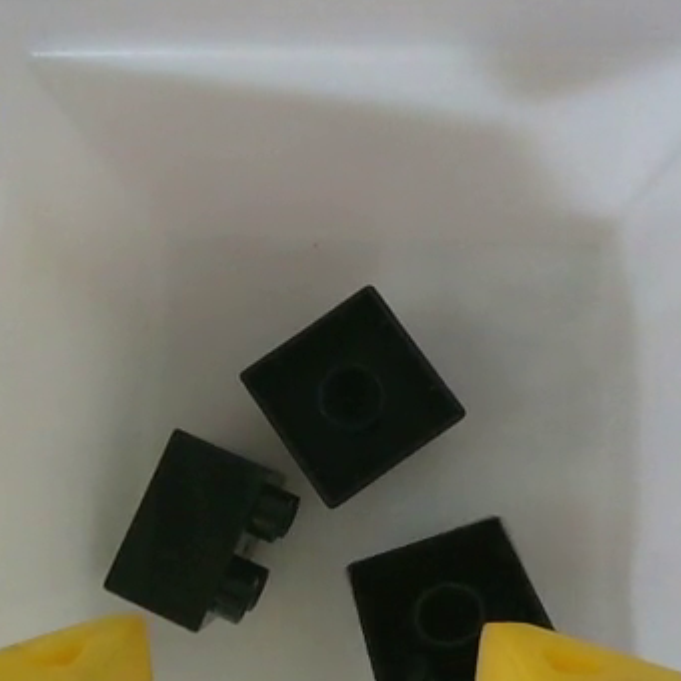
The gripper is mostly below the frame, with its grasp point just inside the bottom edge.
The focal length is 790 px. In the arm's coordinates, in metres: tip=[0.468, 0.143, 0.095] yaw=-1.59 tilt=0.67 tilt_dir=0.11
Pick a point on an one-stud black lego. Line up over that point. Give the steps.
One-stud black lego: pixel (179, 565)
Where the gripper would land: (345, 620)
Gap right in the picture: about -0.030 m
Gap up in the picture: about 0.009 m
Picture right, in the arm's axes = (cos(yaw), sin(yaw)) = (cos(-1.59), sin(-1.59)) = (-0.019, -1.000)
Picture up, in the arm's axes = (-sin(yaw), cos(yaw)) = (1.000, -0.019)
Move = gap right * picture right + gap up * picture up = -0.030 * (-0.019, -1.000) + 0.009 * (1.000, -0.019) = (0.010, 0.030) m
Goal = tip + move = (0.468, 0.143) + (0.010, 0.030) = (0.478, 0.173) m
Length of the move = sqrt(0.010^2 + 0.030^2) = 0.032 m
Already lined up (within 0.02 m)? 0.032 >= 0.02, so no
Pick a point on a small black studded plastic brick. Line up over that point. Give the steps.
Small black studded plastic brick: pixel (427, 595)
Where the gripper would land: (345, 620)
Gap right in the picture: about 0.015 m
Gap up in the picture: about 0.004 m
Picture right, in the arm's axes = (cos(yaw), sin(yaw)) = (cos(-1.59), sin(-1.59)) = (-0.019, -1.000)
Picture up, in the arm's axes = (-sin(yaw), cos(yaw)) = (1.000, -0.019)
Move = gap right * picture right + gap up * picture up = 0.015 * (-0.019, -1.000) + 0.004 * (1.000, -0.019) = (0.004, -0.015) m
Goal = tip + move = (0.468, 0.143) + (0.004, -0.015) = (0.472, 0.128) m
Length of the move = sqrt(0.004^2 + (-0.015)^2) = 0.016 m
Already lined up (within 0.02 m)? 0.016 < 0.02, so yes
